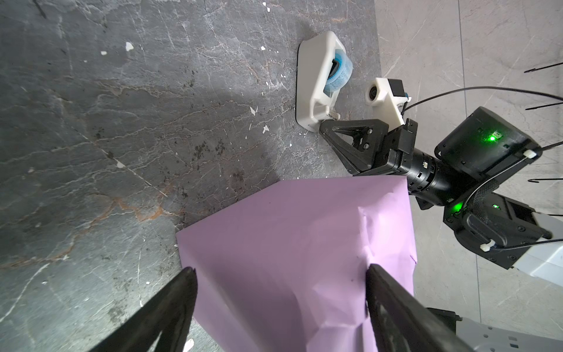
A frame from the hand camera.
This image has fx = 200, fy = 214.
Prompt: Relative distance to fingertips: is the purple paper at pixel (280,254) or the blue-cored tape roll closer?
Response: The purple paper.

